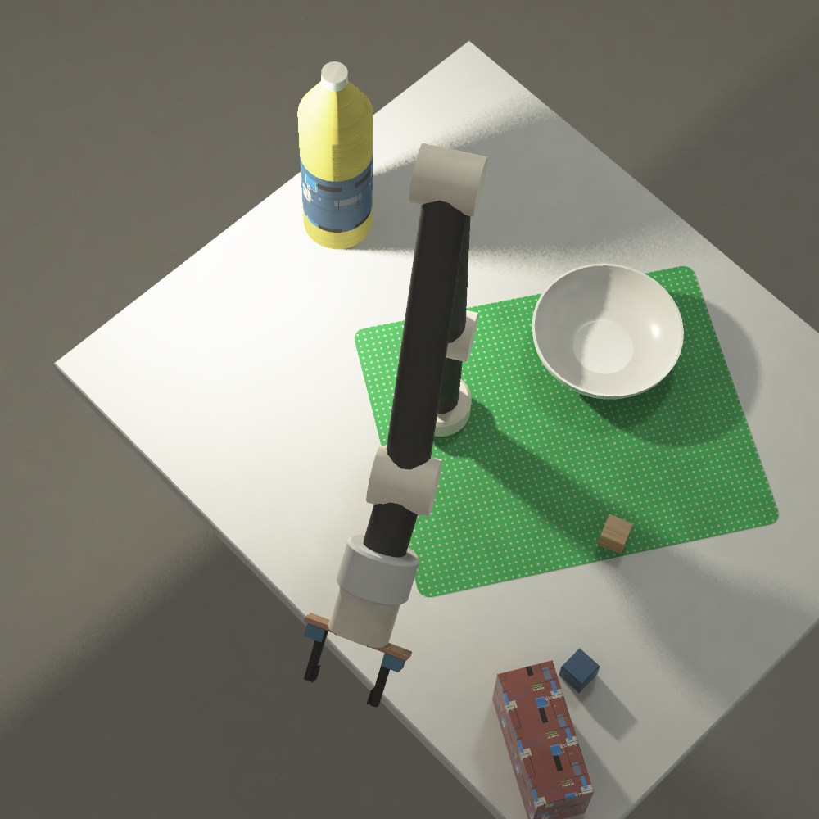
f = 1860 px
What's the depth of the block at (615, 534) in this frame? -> 217 cm
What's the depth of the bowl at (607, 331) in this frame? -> 232 cm
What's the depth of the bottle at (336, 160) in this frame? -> 219 cm
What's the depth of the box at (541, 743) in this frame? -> 199 cm
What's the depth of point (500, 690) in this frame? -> 203 cm
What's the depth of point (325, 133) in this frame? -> 215 cm
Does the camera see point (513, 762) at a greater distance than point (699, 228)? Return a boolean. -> False
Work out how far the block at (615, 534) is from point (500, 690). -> 25 cm
